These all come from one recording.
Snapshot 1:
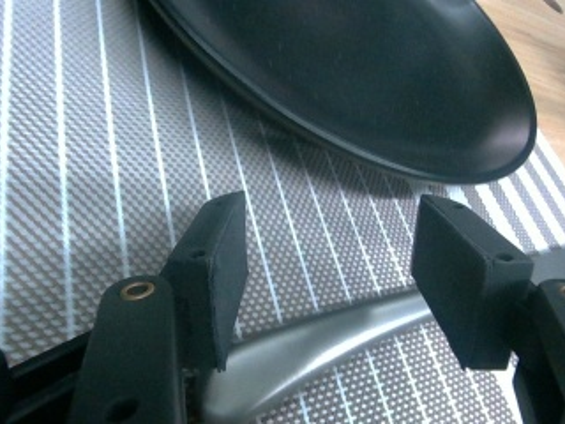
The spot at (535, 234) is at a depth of 7 inches.
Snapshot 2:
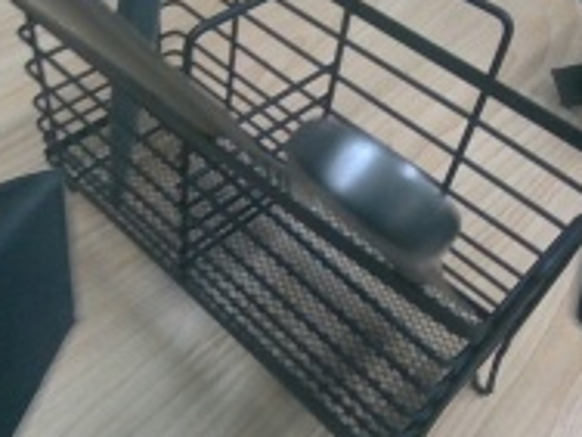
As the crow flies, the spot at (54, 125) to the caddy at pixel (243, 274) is 4 inches.
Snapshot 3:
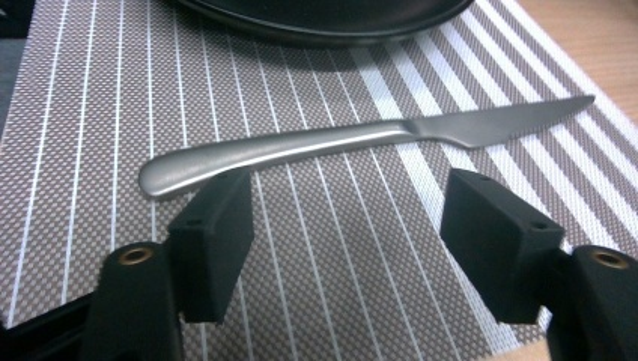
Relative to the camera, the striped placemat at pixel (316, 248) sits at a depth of 5 inches.
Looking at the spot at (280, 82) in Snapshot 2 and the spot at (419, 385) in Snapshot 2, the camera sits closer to the spot at (419, 385) in Snapshot 2.
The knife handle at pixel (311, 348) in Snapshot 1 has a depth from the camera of 4 inches.
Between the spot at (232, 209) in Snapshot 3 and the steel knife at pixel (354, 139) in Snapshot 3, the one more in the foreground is the spot at (232, 209) in Snapshot 3.
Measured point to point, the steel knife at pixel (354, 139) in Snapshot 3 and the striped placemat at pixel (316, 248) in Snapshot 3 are 2 inches apart.
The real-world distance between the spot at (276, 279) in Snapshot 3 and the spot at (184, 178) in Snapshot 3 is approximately 2 inches.
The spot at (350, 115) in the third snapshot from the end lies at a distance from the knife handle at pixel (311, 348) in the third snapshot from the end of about 3 inches.
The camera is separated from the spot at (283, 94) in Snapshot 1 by 5 inches.
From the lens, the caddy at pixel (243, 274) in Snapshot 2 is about 12 inches away.
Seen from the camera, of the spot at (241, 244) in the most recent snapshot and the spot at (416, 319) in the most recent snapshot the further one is the spot at (416, 319) in the most recent snapshot.
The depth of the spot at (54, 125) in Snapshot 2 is 12 inches.
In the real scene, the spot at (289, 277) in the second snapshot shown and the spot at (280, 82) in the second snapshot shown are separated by 5 inches, point to point.
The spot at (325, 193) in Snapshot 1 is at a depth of 5 inches.
